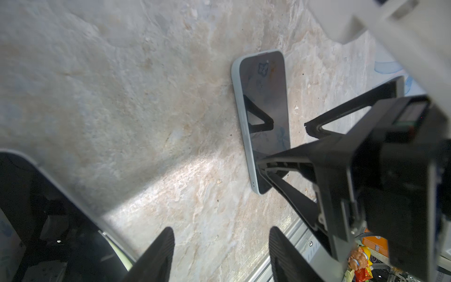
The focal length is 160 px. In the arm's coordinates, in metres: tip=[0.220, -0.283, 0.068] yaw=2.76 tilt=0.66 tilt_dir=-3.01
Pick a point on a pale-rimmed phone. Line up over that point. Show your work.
Pale-rimmed phone: at (264, 116)
Spot straight below the gripper: (182, 195)
Gap right in the picture: about 0.095 m
Gap up in the picture: about 0.066 m
Picture right, in the arm's axes = (cos(yaw), sin(yaw)) = (cos(2.76), sin(2.76)) = (-0.928, 0.372)
Picture up, in the arm's axes = (-sin(yaw), cos(yaw)) = (-0.372, -0.928)
Move = gap right * picture right + gap up * picture up = 0.095 * (-0.928, 0.372) + 0.066 * (-0.372, -0.928) = (-0.113, -0.026) m
Target = tip + move = (0.220, -0.283) + (-0.113, -0.026) = (0.107, -0.309) m
Length of the move = sqrt((-0.113)^2 + (-0.026)^2) = 0.116 m
Lined up before the move (within 0.02 m)? 0.116 >= 0.02, so no
